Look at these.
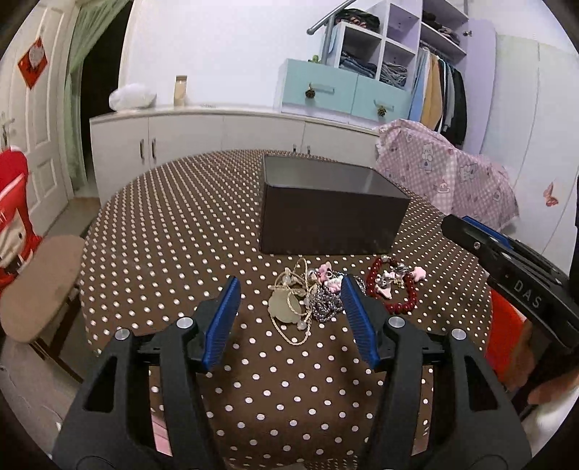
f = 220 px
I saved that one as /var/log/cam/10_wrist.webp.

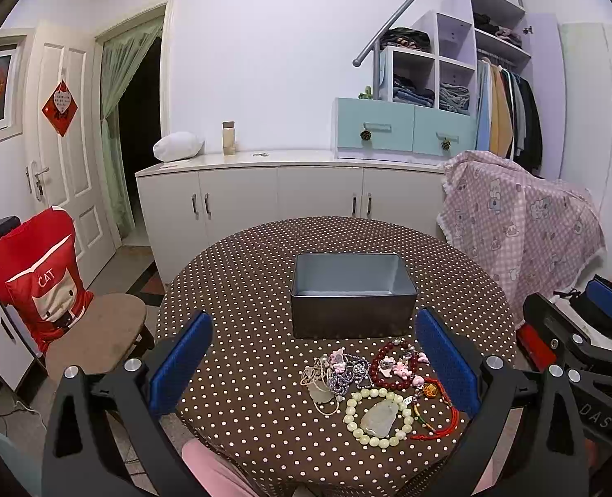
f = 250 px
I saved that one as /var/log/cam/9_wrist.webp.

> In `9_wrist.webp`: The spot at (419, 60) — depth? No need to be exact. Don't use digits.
Ninety-three centimetres
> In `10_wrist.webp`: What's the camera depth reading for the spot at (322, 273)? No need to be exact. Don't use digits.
Seventeen centimetres
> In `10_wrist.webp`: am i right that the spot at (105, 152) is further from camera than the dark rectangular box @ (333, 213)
Yes
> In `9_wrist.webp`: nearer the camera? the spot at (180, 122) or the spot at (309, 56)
The spot at (309, 56)
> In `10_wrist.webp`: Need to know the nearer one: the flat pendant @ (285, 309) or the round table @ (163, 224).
The flat pendant
